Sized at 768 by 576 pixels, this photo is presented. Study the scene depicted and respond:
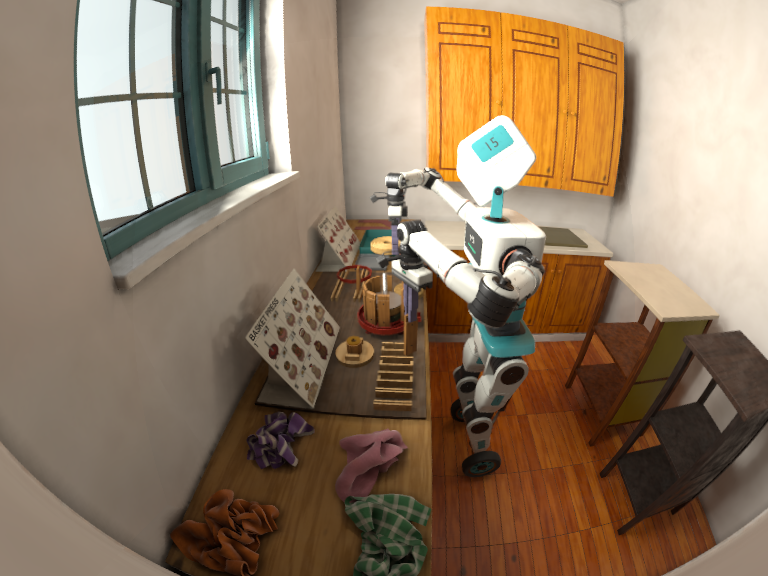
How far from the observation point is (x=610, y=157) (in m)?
1.788

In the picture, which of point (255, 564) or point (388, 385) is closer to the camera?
point (255, 564)

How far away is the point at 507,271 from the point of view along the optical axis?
80.3 centimetres

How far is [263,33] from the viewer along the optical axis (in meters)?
1.049

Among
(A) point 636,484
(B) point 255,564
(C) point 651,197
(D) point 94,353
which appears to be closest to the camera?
(D) point 94,353

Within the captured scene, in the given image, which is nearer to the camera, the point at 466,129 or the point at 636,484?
the point at 636,484

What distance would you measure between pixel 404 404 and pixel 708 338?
1294 mm

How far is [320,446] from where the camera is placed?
802mm

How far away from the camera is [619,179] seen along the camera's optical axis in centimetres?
215.7

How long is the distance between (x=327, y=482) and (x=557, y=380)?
1.956m

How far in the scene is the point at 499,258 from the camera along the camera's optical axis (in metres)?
0.913

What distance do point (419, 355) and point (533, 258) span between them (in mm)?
523

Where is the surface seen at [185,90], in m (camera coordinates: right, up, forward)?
(-0.610, 0.607, 0.719)

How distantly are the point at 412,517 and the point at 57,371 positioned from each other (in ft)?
2.549

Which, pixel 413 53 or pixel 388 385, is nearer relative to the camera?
pixel 388 385

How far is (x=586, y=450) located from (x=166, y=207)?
231.9 cm

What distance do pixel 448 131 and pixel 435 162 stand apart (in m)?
0.229

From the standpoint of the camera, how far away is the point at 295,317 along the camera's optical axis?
1033 millimetres

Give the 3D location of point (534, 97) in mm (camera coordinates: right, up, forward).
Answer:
(988, 1251, 1683)

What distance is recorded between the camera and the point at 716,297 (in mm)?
1148

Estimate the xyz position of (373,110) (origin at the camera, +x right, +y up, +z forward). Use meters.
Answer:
(-0.080, 1.349, 2.178)

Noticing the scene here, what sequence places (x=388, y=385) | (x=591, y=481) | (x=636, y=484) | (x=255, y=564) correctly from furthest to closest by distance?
1. (x=591, y=481)
2. (x=636, y=484)
3. (x=388, y=385)
4. (x=255, y=564)

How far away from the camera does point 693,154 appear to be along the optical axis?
1.225m
